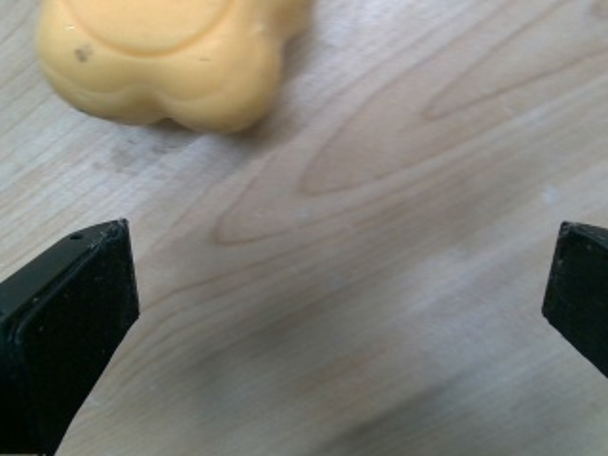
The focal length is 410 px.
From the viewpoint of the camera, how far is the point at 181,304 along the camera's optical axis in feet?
0.390

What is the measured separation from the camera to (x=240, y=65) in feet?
0.262

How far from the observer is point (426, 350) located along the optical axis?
119 mm

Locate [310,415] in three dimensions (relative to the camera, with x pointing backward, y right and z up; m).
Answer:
(-0.122, 0.002, -0.056)

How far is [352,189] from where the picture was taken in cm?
11.3

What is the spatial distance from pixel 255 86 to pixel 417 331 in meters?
0.080

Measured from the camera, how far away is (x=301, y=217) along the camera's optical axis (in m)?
0.115

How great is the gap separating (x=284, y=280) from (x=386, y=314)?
3.1 centimetres

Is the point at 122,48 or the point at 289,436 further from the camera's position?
the point at 289,436

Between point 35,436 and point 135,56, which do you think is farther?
point 135,56

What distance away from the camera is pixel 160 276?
0.118 m

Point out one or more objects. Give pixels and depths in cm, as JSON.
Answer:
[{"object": "soap", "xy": [170, 57], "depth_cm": 7.8}]

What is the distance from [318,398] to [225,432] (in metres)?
0.031

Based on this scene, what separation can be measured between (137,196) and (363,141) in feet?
0.212

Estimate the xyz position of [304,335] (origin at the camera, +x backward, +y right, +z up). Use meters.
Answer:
(-0.119, 0.000, -0.031)

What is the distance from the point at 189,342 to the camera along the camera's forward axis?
120 millimetres

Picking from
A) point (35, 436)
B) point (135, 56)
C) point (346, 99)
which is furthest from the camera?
point (346, 99)

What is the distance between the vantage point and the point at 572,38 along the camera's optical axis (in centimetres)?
10.7
